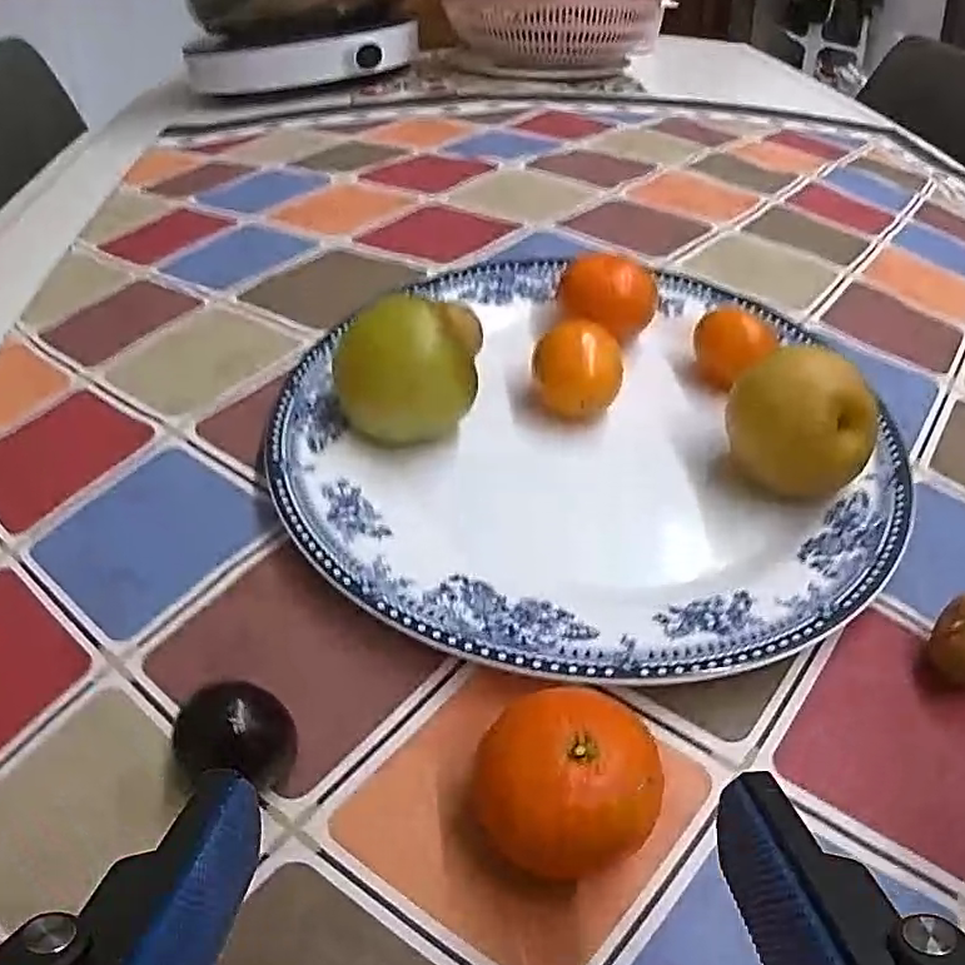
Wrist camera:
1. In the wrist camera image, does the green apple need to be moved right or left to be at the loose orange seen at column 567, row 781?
Right.
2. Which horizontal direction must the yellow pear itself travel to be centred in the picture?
Left.
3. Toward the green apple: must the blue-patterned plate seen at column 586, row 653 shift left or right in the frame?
Left.
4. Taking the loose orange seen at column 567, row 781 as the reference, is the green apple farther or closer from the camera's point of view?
Farther.
